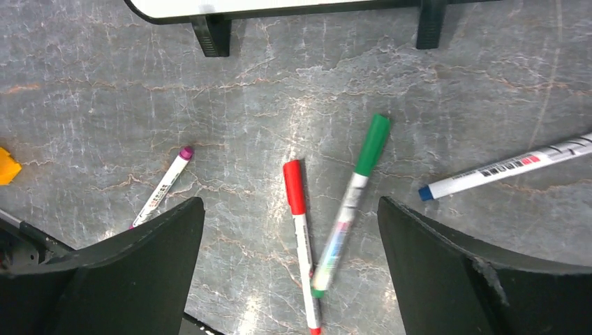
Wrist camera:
Depth reading at the spot at <402, 65>?
(A) 82.4 centimetres (B) 40.7 centimetres (C) 166.9 centimetres (D) 20.1 centimetres
Answer: (D)
Depth reading at the spot at <558, 105>?
(A) 17.6 centimetres (B) 5.0 centimetres (C) 9.4 centimetres (D) 2.7 centimetres
Answer: (A)
Depth reading at the spot at <231, 185>?
(A) 4.5 centimetres (B) 14.4 centimetres (C) 8.0 centimetres (D) 25.8 centimetres
Answer: (D)
Depth reading at the spot at <130, 239>?
(A) 9.1 centimetres (B) 5.7 centimetres
Answer: (A)
Depth reading at the spot at <137, 213>?
(A) 88.3 centimetres (B) 61.6 centimetres (C) 30.0 centimetres (D) 43.0 centimetres
Answer: (C)
Depth reading at the spot at <412, 205>?
(A) 21.0 centimetres (B) 9.8 centimetres
Answer: (A)
